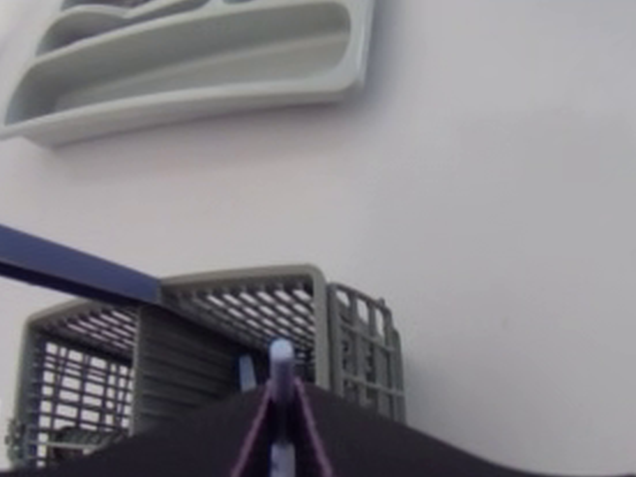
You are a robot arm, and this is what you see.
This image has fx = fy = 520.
range to the basket near [171, 356] (centimetres)	20.2
closer to viewer point [420, 116] vs point [72, 47]	point [420, 116]
estimated depth of point [332, 167] (centimetres)	32.6
